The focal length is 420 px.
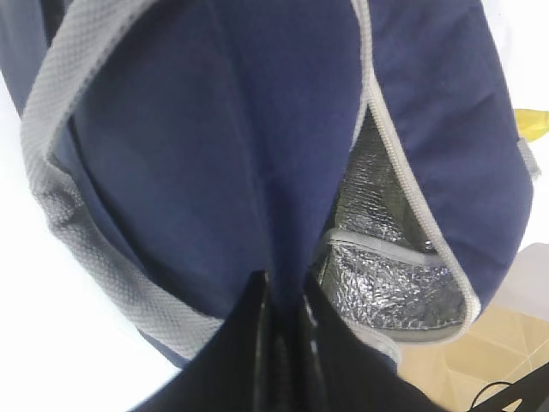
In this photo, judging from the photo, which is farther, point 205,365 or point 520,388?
point 520,388

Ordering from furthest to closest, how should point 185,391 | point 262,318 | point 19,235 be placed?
point 19,235, point 262,318, point 185,391

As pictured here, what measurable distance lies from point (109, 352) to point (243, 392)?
0.908 ft

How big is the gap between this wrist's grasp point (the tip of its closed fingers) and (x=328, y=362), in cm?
4.6

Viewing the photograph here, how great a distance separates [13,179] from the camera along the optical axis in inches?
10.71

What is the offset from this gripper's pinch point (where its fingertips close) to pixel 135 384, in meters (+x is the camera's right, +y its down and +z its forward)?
(-0.105, 0.106, 0.193)

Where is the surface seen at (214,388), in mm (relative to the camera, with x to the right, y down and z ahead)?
(-9, 31, 66)

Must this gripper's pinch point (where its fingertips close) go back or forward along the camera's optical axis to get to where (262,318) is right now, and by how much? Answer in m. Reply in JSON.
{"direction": "back", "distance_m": 0.029}

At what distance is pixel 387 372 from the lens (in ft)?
0.23

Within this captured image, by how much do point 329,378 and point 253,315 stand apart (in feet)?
0.09

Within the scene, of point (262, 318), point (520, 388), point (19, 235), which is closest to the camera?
point (262, 318)

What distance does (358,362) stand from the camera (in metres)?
0.07

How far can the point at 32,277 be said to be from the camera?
11.04 inches

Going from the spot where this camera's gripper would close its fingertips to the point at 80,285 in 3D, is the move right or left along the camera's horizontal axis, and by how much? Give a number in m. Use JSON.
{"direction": "left", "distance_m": 0.136}

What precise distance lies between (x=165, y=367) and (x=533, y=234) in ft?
1.38

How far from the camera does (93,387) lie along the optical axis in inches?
11.83

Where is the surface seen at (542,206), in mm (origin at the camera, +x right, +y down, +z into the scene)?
(307, 16, 487)

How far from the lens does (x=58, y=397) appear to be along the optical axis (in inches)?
11.49

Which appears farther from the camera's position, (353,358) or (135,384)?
(135,384)

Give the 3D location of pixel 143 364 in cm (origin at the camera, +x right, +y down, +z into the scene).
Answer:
(-9.6, 12.7, 31.4)

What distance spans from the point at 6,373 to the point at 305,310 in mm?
274

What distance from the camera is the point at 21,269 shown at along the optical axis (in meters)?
0.28

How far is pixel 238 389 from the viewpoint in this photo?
0.216 feet

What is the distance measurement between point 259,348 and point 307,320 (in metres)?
0.01

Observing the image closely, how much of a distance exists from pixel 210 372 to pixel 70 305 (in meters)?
0.26

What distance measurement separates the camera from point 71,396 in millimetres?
295

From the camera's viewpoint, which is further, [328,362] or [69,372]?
[69,372]
